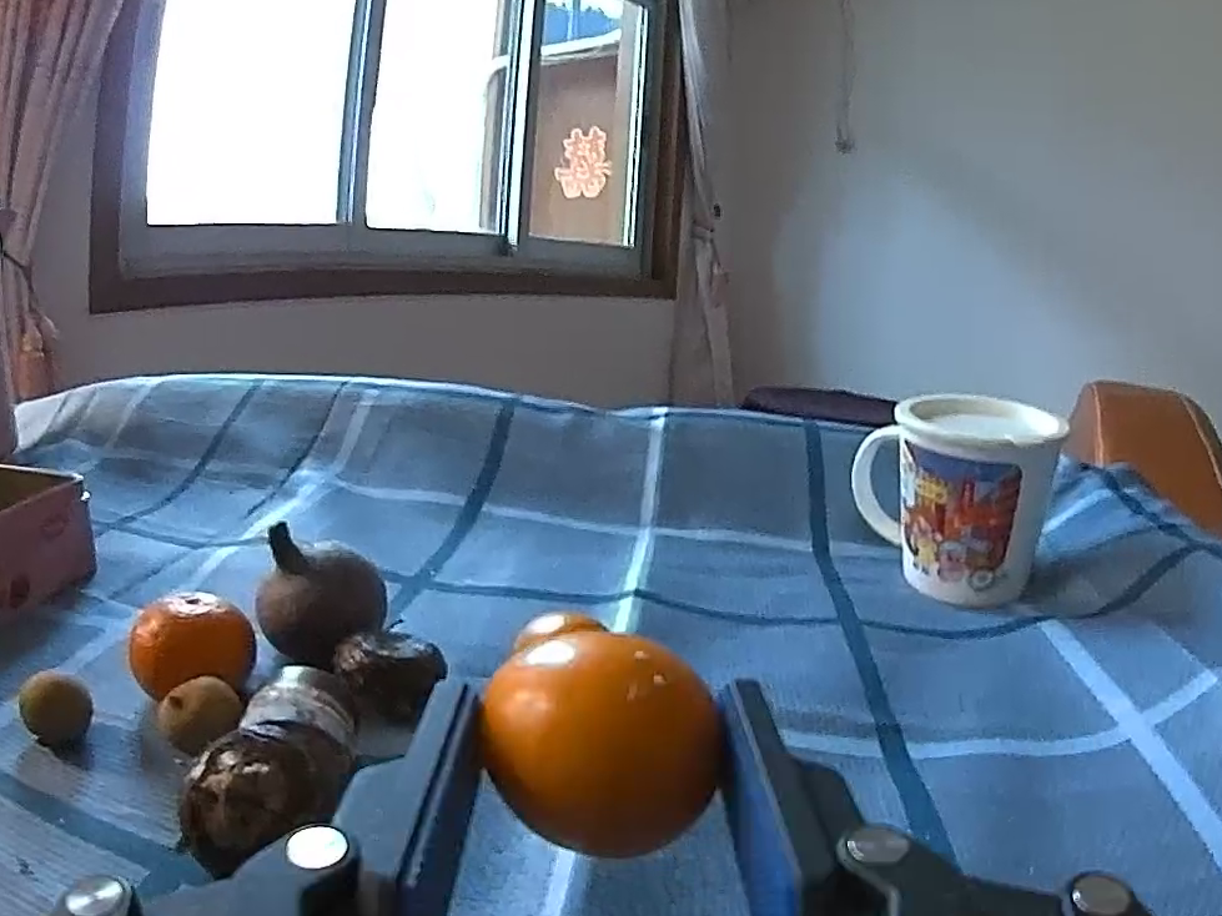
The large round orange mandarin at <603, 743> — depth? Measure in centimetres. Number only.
9.9
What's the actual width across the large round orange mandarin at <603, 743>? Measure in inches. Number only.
1.4
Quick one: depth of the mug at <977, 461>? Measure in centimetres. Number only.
33.9
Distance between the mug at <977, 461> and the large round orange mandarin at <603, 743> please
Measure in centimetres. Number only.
30.9
